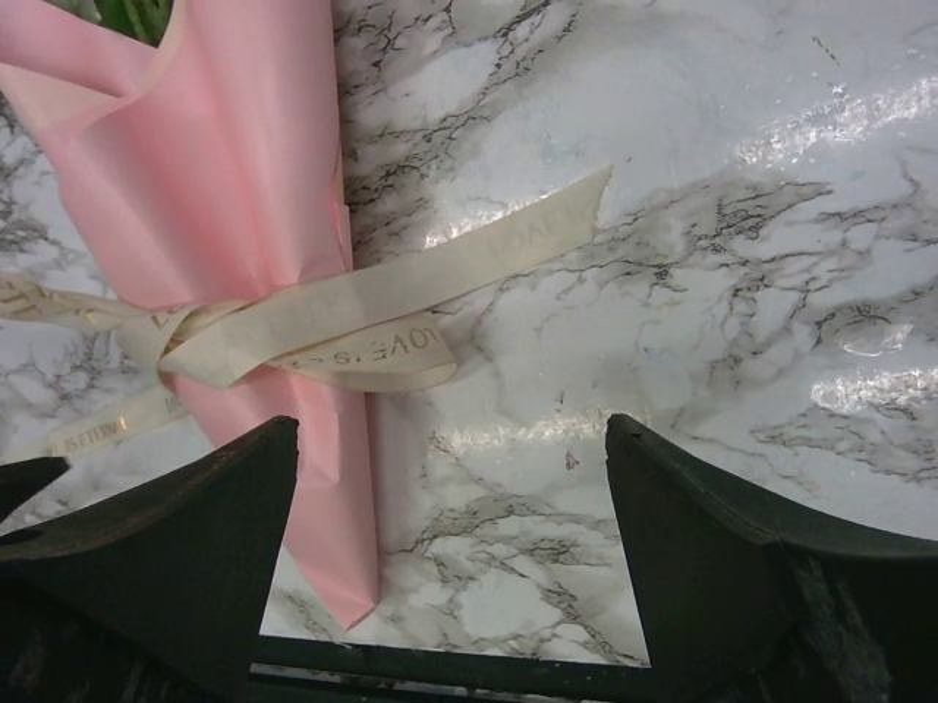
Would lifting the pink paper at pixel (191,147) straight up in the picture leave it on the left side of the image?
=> yes
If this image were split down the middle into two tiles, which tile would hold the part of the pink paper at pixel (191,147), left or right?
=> left
